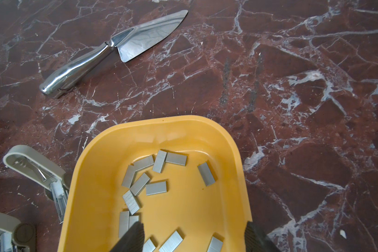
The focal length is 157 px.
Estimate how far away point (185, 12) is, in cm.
31.1
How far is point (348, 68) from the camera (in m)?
0.23
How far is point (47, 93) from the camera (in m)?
0.26
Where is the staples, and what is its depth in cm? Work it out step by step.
Pixel: (156, 188)
Opposite edges: (145, 190), (166, 186)
Apparent span = √((166 − 145)² + (190 − 186)²) = 21 px
True span ≈ 2.7 cm
Depth = focal length × true span / apparent span = 157 × 2.7 / 21 = 20.2 cm
